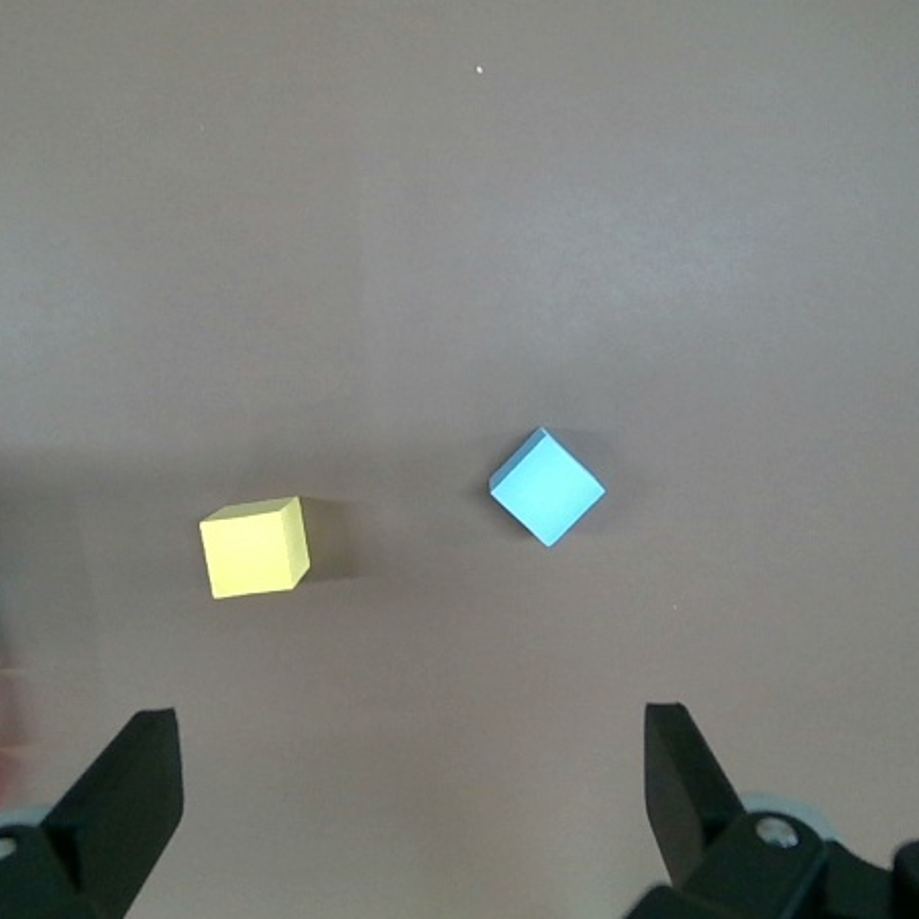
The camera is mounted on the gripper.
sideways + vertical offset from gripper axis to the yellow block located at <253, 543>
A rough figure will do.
6 in left and 3 in down
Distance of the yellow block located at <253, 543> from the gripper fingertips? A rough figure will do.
18 in
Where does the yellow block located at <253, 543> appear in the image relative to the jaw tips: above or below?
above
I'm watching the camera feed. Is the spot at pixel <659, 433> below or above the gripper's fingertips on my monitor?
above
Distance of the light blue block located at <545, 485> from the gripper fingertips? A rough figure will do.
17 in
